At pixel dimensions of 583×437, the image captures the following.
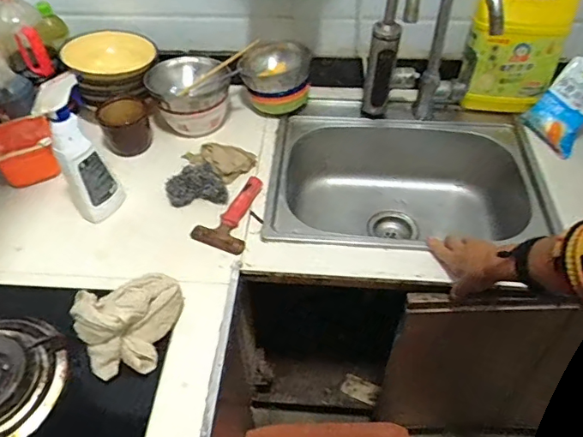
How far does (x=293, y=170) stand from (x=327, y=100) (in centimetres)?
17.5

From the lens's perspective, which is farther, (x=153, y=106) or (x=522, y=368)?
(x=522, y=368)

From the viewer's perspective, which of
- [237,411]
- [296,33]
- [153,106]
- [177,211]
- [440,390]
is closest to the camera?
[177,211]

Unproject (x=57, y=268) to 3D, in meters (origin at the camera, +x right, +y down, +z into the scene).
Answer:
(-0.396, 0.085, 0.837)

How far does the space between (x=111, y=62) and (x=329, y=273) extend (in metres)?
0.668

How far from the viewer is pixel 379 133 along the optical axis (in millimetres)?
1108

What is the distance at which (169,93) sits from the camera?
101.5cm

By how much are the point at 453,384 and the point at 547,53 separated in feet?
2.910

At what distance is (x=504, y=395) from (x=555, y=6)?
98.1cm

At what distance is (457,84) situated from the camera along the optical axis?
1046mm

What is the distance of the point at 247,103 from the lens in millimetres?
1135

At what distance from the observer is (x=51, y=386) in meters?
0.684

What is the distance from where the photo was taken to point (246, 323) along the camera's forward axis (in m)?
1.207

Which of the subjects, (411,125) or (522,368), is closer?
(411,125)

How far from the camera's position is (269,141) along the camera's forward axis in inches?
40.86

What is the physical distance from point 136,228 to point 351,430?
1.964 feet

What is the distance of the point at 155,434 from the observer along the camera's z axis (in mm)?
642

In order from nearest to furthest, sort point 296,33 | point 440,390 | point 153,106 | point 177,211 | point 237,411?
point 177,211
point 153,106
point 296,33
point 237,411
point 440,390

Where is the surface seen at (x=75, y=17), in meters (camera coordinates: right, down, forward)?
(-0.486, -0.451, 1.108)

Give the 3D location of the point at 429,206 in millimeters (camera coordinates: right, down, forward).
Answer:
(319, -29, 1164)

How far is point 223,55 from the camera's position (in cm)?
117.9

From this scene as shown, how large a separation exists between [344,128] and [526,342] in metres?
0.780

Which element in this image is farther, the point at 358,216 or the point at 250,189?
the point at 358,216
